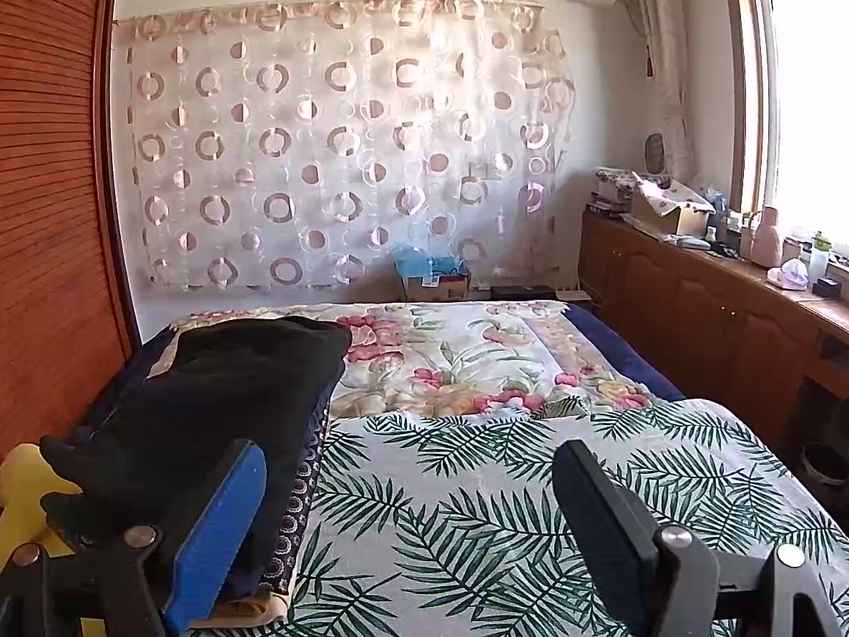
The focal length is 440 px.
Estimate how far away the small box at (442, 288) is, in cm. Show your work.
True span ≈ 28.6 cm
Edge pixels: (403, 291), (469, 287)
Span in the image = sqrt((469 - 403)^2 + (291 - 287)^2) = 66 px
Depth = focal length * true span / span in the image = 440 * 28.6 / 66 = 190.7 cm
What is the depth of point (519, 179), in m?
1.977
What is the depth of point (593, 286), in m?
2.095
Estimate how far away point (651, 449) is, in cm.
40.3
